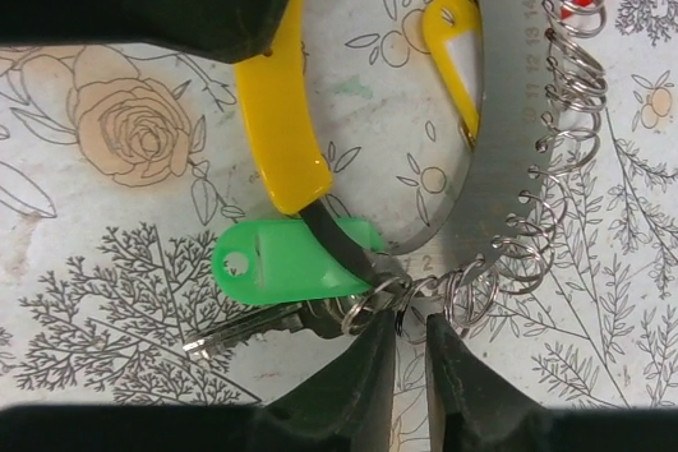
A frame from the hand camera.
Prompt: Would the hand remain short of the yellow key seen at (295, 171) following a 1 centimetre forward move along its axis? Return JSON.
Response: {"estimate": true}

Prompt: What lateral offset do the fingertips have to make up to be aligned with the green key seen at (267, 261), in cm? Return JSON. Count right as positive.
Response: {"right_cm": -3.6}

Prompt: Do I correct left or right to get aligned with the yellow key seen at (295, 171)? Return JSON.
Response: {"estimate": "left"}

